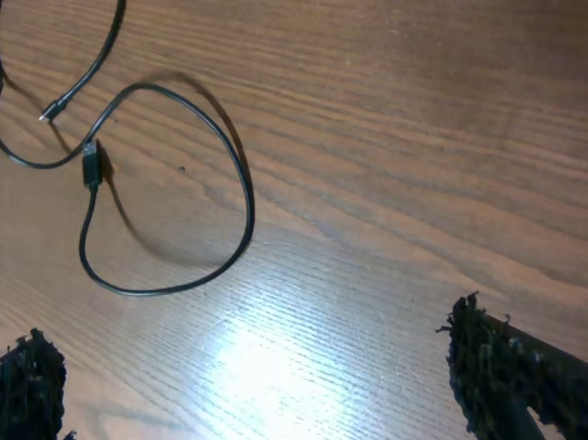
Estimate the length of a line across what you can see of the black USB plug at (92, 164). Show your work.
Physical size ≈ 4.1 cm
Edges: (91, 140), (93, 188)
Size in the image = sqrt((93 - 91)^2 + (188 - 140)^2) = 48 px
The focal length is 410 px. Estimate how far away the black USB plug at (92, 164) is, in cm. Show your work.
Depth = focal length * physical size / size in the image = 410 * 4.1 / 48 = 35.0 cm
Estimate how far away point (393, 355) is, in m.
0.264
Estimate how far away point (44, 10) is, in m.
0.361
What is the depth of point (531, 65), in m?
0.227
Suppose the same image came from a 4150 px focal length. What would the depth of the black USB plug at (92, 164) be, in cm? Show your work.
Depth = focal length * physical size / size in the image = 4150 * 4.1 / 48 = 354.5 cm
